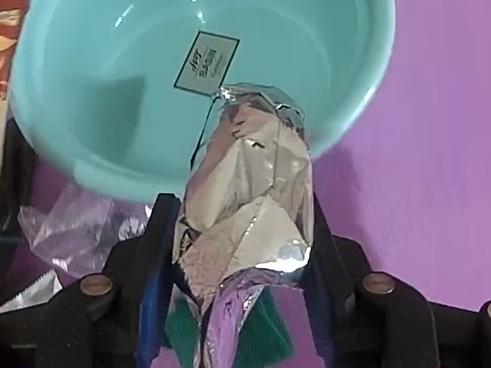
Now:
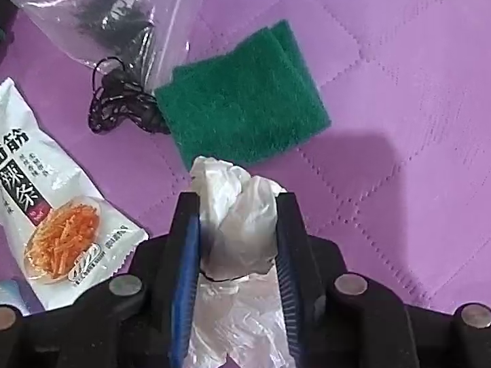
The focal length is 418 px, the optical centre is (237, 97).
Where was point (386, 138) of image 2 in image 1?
hidden
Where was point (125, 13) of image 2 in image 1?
hidden
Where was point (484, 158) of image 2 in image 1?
out of view
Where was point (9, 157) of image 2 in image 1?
hidden
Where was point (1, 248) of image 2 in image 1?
out of view
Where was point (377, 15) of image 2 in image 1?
hidden
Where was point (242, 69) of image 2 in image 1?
hidden
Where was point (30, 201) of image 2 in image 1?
out of view
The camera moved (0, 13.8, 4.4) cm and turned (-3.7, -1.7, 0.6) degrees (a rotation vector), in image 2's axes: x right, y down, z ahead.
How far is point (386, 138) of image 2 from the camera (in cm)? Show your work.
In image 1: hidden, so can't triangulate
Depth ≈ 19.7 cm
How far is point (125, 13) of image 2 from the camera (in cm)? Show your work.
In image 1: hidden, so can't triangulate
Depth ≈ 22.9 cm
